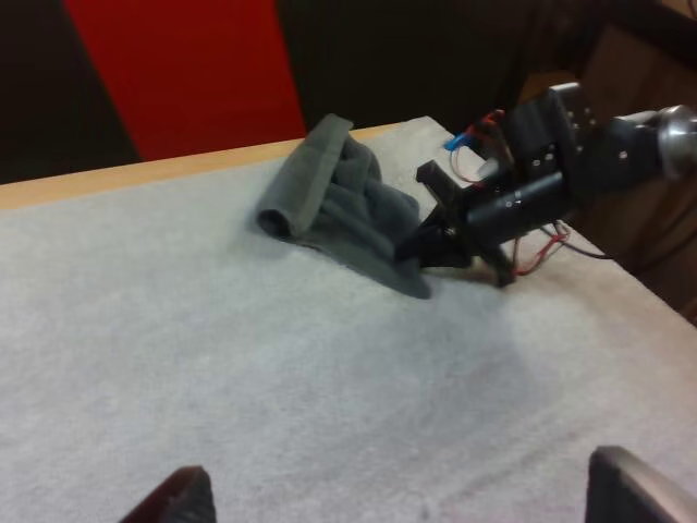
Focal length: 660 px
What's the depth of point <314, 44> in this frame? Measure in cm. A rough figure will do. Format: JSON
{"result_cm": 109}

What is the distance between the camera and point <498, 411>? Measure in cm. A rough figure will do. Format: JSON
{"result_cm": 50}

Tell me the distance from the viewpoint to point <123, 457>. Measure in cm. A rough figure will do. Format: JSON
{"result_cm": 41}

How far away does point <46, 364> sit from the point where this was shot? Measure in cm. A rough figure will do. Format: JSON
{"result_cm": 44}

Estimate the distance between the camera and point <659, 382>. Measure in cm. A rough figure will do. Format: JSON
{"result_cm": 56}

Point <247, 109> is how far from the camera? Measure in cm. A rough figure will do. Format: JSON
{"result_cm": 112}

Along the viewing direction, how far away is point <353, 342>? Measure in cm. A rough figure will do. Format: JSON
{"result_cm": 52}

